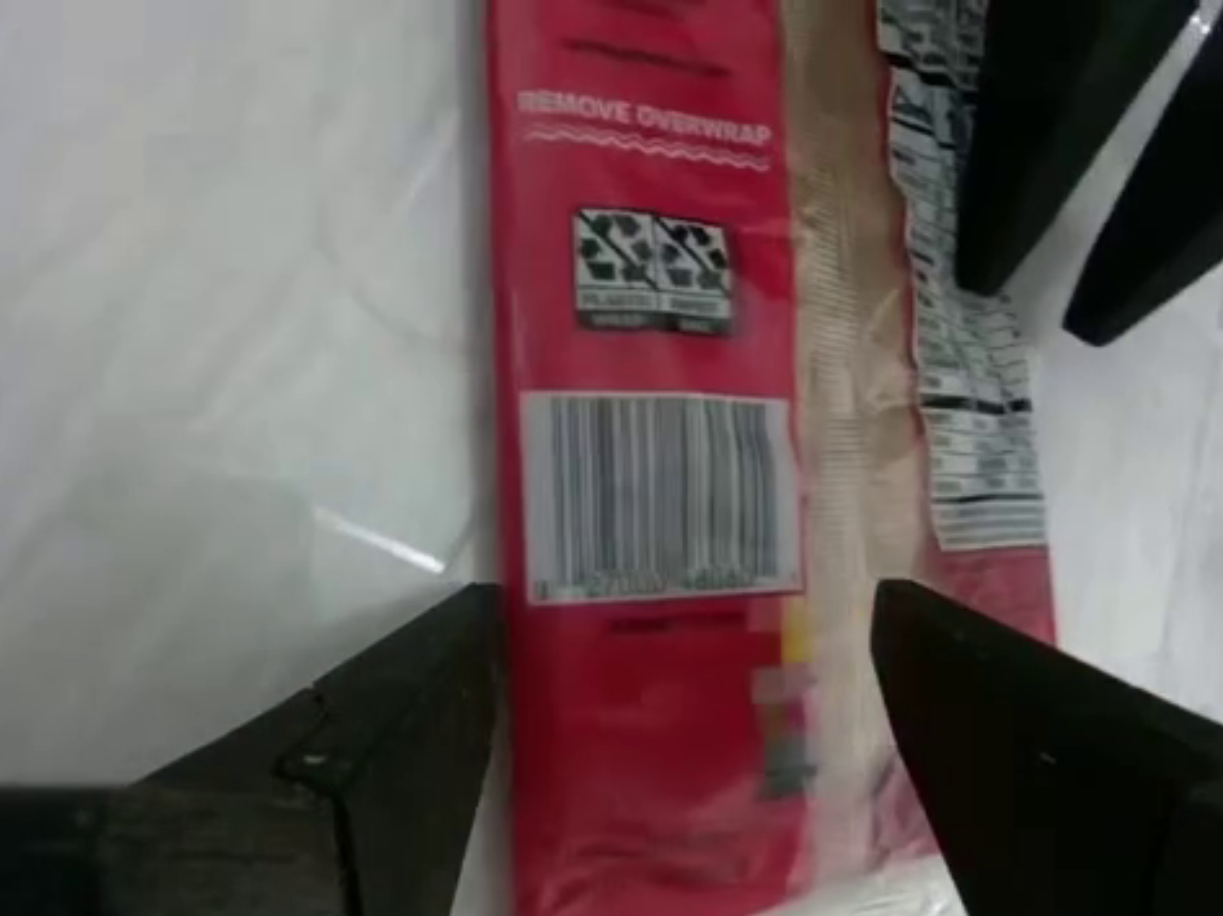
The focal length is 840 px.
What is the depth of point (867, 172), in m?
0.146
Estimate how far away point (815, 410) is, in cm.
13.4
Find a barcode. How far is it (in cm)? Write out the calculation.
Location: (660, 469)
Edges: (660, 397), (660, 596)
Size in pixels = 596 - 397 = 199 px
Physical size: about 2.7 cm
Depth = focal length * physical size / size in pixels = 840 * 2.7 / 199 = 11.4 cm
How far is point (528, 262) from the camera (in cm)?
11.1
